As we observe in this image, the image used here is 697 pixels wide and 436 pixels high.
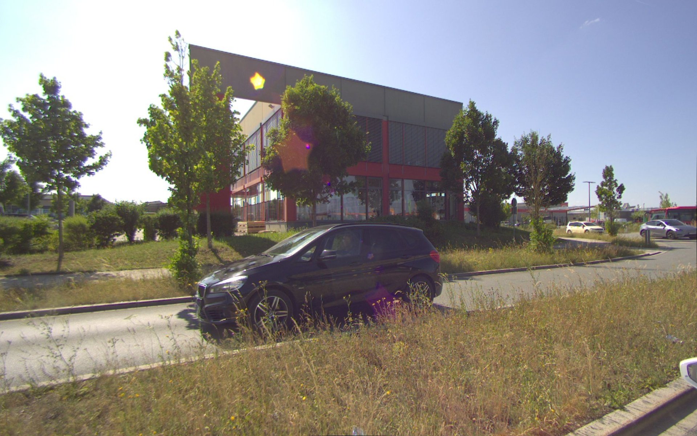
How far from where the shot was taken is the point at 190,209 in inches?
357

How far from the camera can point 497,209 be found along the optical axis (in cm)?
3108

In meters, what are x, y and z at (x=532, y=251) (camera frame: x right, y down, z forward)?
(7.42, 1.20, 14.67)

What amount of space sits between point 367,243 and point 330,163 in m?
13.2

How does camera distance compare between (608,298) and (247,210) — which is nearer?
(608,298)

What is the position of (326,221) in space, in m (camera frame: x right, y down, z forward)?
(-1.79, 0.05, 26.59)

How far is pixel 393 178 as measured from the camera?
34065 millimetres

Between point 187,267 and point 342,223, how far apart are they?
60.9ft

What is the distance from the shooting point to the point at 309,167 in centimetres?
1609

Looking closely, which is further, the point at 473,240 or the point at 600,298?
the point at 473,240

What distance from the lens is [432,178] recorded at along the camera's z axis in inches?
1250

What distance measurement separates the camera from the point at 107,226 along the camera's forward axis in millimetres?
16842

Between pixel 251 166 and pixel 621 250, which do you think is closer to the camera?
pixel 621 250

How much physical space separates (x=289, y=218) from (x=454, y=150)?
12198mm

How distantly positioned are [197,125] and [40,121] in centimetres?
786

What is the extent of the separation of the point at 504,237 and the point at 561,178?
7365 mm

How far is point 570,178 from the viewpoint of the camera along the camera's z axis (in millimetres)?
28400

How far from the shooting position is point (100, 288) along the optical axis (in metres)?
8.35

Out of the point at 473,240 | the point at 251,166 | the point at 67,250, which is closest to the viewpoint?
the point at 67,250

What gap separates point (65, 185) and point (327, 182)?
35.3 ft

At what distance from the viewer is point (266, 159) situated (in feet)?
54.3

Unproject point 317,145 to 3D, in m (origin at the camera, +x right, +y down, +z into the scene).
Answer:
(-1.57, -3.32, 16.56)

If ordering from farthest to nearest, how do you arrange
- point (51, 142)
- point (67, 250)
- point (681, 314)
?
point (67, 250)
point (51, 142)
point (681, 314)
